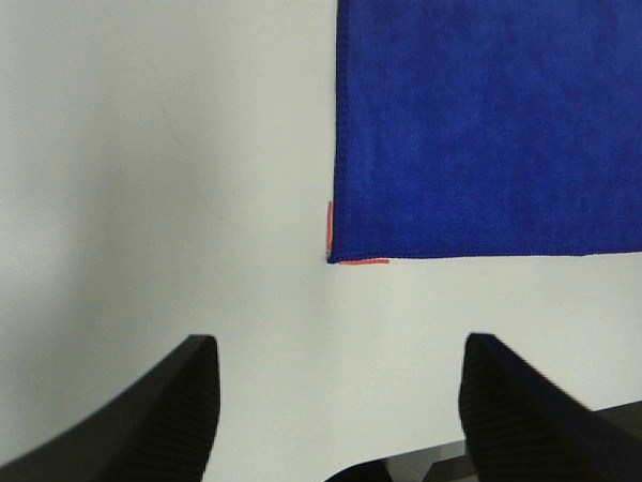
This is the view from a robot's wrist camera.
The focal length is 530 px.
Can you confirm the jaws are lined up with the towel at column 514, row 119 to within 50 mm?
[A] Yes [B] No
B
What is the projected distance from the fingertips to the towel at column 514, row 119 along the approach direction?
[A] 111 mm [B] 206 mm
B
